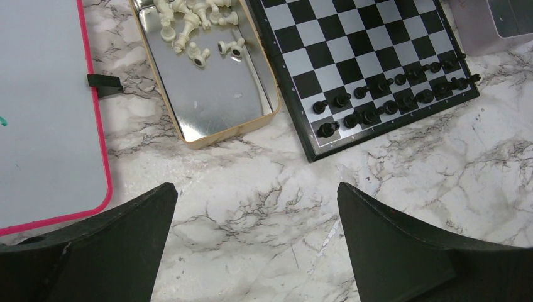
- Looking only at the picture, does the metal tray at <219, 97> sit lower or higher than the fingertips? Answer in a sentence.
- The metal tray at <219, 97> is higher in the picture.
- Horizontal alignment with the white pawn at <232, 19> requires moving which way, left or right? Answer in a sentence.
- Relative to the end effector, the white pawn at <232, 19> falls on the left.
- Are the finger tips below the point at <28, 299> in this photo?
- No.
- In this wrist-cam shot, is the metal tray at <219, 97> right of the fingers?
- no
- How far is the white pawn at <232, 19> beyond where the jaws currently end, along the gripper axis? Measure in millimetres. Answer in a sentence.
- Projected onto the approach axis, the distance from the fingertips to the white pawn at <232, 19> comes to 271 mm.
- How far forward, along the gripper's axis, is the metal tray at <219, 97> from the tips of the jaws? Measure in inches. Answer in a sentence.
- The forward offset of the metal tray at <219, 97> from the gripper's fingertips along the approach axis is 7.5 in.
